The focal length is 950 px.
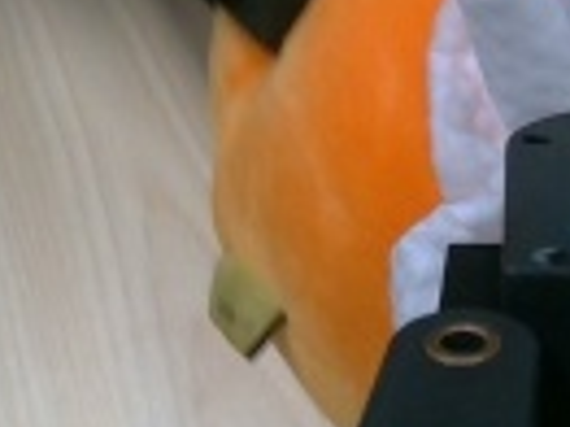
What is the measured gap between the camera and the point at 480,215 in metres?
0.096

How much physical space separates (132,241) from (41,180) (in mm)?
35

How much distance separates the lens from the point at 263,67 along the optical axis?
169 millimetres

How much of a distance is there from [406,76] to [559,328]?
0.165 feet

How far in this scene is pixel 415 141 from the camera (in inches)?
4.41

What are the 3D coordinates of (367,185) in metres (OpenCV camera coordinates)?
(0.010, -0.003, 0.118)

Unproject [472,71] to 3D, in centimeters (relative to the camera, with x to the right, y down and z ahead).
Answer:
(2.1, -1.6, 10.4)

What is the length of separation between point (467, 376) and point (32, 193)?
0.207 meters

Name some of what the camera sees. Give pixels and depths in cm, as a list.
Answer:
- plush [345,76]: 12.4 cm

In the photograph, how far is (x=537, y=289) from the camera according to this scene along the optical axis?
71 mm

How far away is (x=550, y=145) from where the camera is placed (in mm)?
90

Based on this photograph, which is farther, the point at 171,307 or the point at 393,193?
the point at 171,307

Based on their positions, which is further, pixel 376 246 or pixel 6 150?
pixel 6 150

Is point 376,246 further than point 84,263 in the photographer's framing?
No

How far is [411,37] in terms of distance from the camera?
0.115 metres

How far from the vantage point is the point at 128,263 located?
0.779 feet

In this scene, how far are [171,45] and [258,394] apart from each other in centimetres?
11.1

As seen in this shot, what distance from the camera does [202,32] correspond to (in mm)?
276
